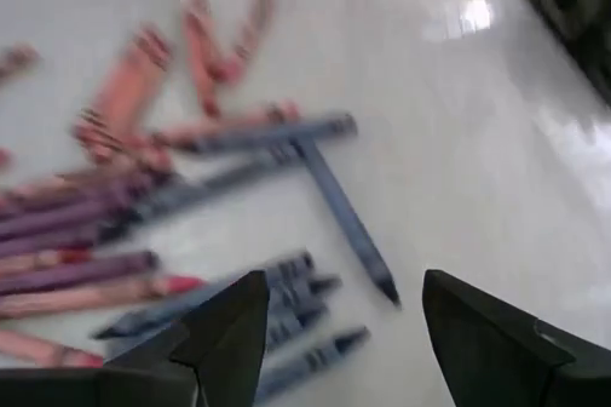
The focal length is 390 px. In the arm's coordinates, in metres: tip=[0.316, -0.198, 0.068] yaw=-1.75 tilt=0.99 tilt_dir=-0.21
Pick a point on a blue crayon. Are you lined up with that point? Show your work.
Blue crayon: pixel (334, 195)
Where the gripper would land, going straight down: (330, 349)
Error right in the picture: about 0.003 m
Error up in the picture: about 0.070 m
Picture right, in the arm's axes = (cos(yaw), sin(yaw)) = (cos(-1.75), sin(-1.75)) = (-0.178, -0.984)
Picture up, in the arm's axes = (-sin(yaw), cos(yaw)) = (0.984, -0.178)
Move = error right * picture right + error up * picture up = 0.003 * (-0.178, -0.984) + 0.070 * (0.984, -0.178) = (0.068, -0.015) m
Goal = tip + move = (0.316, -0.198) + (0.068, -0.015) = (0.384, -0.213) m
Distance to move = sqrt(0.068^2 + (-0.015)^2) = 0.070 m
Lined up (within 0.02 m)? 0.070 >= 0.02, so no
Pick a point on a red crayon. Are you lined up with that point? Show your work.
Red crayon: pixel (49, 355)
Where the gripper would land, going straight down: (330, 349)
Error right in the picture: about -0.103 m
Error up in the picture: about -0.005 m
Picture right, in the arm's axes = (cos(yaw), sin(yaw)) = (cos(-1.75), sin(-1.75)) = (-0.178, -0.984)
Picture up, in the arm's axes = (-sin(yaw), cos(yaw)) = (0.984, -0.178)
Move = error right * picture right + error up * picture up = -0.103 * (-0.178, -0.984) + (-0.005) * (0.984, -0.178) = (0.013, 0.102) m
Goal = tip + move = (0.316, -0.198) + (0.013, 0.102) = (0.329, -0.096) m
Distance to move = sqrt(0.013^2 + 0.102^2) = 0.103 m
Lined up (within 0.02 m)? 0.103 >= 0.02, so no
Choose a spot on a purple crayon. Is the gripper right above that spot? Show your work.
Purple crayon: pixel (130, 264)
Where the gripper would land, going straight down: (330, 349)
Error right in the picture: about -0.082 m
Error up in the picture: about 0.032 m
Picture right, in the arm's axes = (cos(yaw), sin(yaw)) = (cos(-1.75), sin(-1.75)) = (-0.178, -0.984)
Picture up, in the arm's axes = (-sin(yaw), cos(yaw)) = (0.984, -0.178)
Move = error right * picture right + error up * picture up = -0.082 * (-0.178, -0.984) + 0.032 * (0.984, -0.178) = (0.046, 0.075) m
Goal = tip + move = (0.316, -0.198) + (0.046, 0.075) = (0.362, -0.123) m
Distance to move = sqrt(0.046^2 + 0.075^2) = 0.088 m
Lined up (within 0.02 m)? 0.088 >= 0.02, so no
